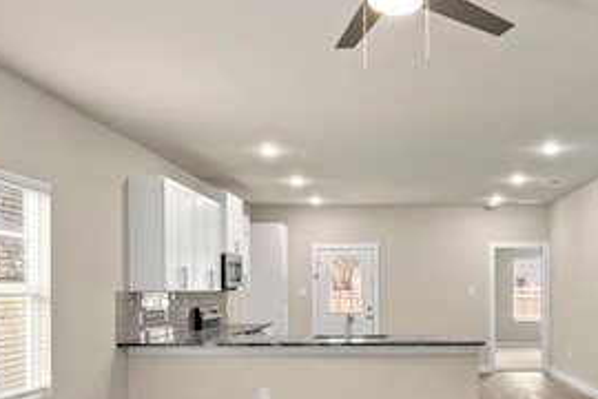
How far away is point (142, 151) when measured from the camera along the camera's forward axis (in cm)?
609

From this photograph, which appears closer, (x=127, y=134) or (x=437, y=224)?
(x=127, y=134)

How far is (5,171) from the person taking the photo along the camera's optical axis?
13.5ft

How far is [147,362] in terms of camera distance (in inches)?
222

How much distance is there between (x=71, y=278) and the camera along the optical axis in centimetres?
480

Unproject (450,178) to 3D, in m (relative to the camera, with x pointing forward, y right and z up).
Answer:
(7.28, 1.77, 0.23)

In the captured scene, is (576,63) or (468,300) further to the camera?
(468,300)

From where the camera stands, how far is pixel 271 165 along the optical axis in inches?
267

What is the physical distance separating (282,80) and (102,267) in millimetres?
2221

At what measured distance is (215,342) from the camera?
5.66 metres

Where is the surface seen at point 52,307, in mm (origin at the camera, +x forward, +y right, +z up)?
(4498, -1622, -748)

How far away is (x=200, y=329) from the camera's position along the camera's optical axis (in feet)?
22.2

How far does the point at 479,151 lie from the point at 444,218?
3751mm

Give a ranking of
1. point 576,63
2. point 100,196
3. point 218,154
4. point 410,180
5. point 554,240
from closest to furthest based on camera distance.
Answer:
point 576,63 < point 100,196 < point 218,154 < point 410,180 < point 554,240

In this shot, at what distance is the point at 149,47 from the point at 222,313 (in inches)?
177

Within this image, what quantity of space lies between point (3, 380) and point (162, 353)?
1.70 meters

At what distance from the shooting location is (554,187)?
7794 millimetres

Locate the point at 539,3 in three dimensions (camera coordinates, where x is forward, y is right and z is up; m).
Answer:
(2.92, 1.10, 0.88)

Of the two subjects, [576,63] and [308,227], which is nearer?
[576,63]

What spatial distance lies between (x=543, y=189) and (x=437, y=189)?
1.40m

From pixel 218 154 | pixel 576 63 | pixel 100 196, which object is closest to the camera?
pixel 576 63

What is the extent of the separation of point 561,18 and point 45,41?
2.60 metres

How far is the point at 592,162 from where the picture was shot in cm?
629
